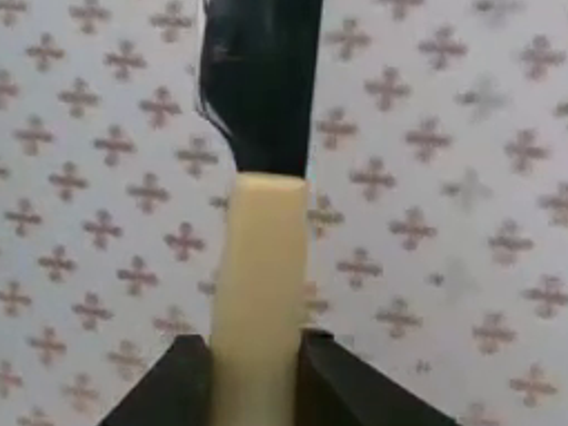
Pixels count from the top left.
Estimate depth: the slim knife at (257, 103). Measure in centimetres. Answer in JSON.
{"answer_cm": 12.6}
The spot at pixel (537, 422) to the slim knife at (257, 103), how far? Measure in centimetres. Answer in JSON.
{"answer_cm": 7.5}
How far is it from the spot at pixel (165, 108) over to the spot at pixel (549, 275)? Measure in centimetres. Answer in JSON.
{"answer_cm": 7.5}
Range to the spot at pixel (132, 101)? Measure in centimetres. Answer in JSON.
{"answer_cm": 13.6}
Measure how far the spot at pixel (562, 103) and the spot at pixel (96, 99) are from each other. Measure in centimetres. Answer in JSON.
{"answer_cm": 8.3}
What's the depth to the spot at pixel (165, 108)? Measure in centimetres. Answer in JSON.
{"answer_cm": 13.6}
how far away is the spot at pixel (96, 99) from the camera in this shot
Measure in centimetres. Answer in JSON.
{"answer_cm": 13.6}
